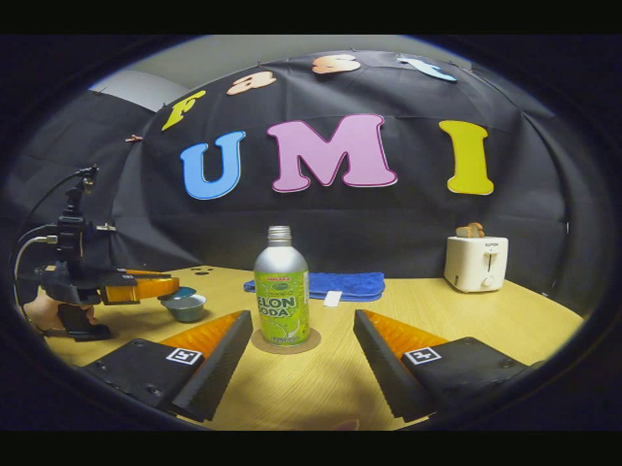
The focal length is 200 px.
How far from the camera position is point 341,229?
0.57m

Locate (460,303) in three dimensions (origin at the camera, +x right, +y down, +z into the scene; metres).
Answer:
(0.316, 0.156, 0.282)

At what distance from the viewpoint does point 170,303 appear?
228mm

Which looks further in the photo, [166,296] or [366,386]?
[166,296]

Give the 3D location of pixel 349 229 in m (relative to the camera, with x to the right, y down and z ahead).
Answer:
(0.111, -0.013, 0.562)

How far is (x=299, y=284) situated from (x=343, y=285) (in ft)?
0.75

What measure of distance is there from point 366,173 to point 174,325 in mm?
602

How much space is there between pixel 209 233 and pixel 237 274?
23.4cm

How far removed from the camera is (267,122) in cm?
55.2

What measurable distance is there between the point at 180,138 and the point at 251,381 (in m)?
0.91

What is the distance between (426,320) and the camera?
24.9cm

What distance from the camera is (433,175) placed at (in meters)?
0.47

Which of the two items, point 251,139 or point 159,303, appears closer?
point 159,303

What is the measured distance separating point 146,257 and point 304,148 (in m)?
0.82

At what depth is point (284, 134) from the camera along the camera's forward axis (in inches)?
21.49

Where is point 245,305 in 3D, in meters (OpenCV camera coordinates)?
(-0.130, 0.162, 0.349)

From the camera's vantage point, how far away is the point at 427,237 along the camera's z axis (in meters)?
0.50

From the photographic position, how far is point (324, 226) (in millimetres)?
578

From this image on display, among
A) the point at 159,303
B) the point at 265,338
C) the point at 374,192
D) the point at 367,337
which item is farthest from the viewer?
the point at 374,192

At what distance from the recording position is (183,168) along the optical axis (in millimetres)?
637

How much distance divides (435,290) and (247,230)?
0.61 meters

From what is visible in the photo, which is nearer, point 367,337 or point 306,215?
point 367,337

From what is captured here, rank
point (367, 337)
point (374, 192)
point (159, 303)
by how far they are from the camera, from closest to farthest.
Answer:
point (367, 337)
point (159, 303)
point (374, 192)
